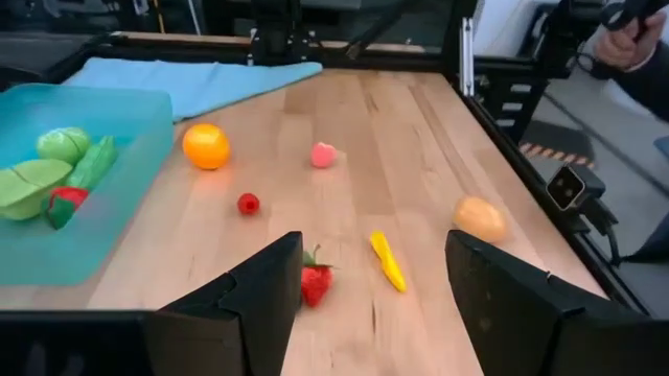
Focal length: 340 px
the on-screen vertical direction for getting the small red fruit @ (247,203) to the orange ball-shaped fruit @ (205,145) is up
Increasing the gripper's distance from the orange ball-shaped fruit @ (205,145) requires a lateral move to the right.
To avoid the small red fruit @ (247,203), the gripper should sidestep right.
